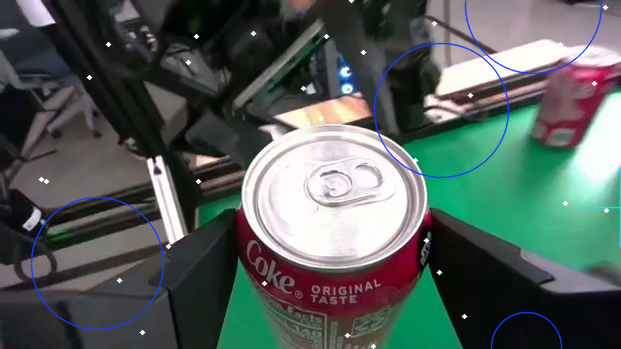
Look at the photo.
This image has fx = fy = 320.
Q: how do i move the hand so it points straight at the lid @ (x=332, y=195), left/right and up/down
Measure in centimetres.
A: left 0.3cm, up 1.7cm
